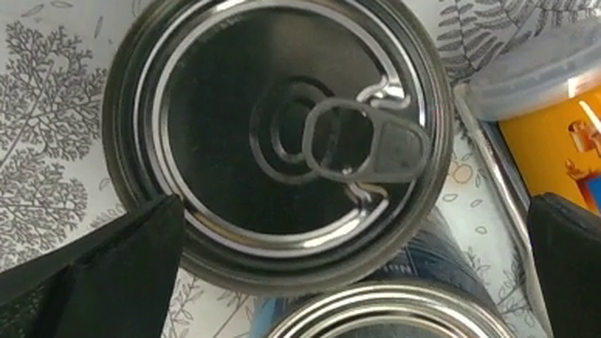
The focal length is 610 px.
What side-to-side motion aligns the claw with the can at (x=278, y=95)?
0.020 metres to the left
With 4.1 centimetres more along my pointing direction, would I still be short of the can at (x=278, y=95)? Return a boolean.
false
